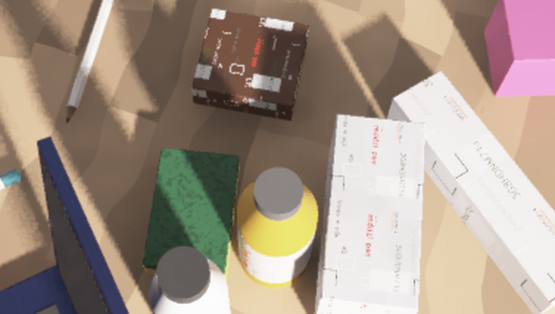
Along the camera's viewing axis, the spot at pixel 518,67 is 67 cm out.
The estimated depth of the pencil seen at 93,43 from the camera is 72 cm.
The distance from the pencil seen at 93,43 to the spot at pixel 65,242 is 25 cm.
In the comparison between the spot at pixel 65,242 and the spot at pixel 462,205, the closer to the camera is the spot at pixel 65,242.
